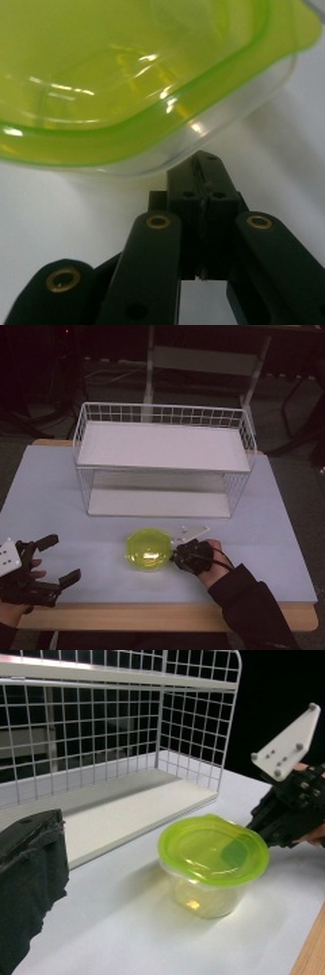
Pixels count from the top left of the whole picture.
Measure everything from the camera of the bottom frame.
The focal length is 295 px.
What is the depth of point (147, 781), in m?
0.543
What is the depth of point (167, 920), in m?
0.277
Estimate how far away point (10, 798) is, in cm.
43.8
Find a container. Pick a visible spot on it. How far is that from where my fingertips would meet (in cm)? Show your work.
Where the fingertips would meet: at (205, 832), depth ≈ 11.4 cm
Container: at (211, 859), depth ≈ 29.8 cm
Forward = object depth - fingertip depth = 29.8 - 11.4 = 18.4 cm
Right of the fingertips ≈ 2.2 cm
Down from the fingertips ≈ 4.0 cm
Straight-line distance = sqrt(forward^2 + right^2 + down^2) = sqrt(18.4^2 + 2.2^2 + 4.0^2) = 19.0 cm
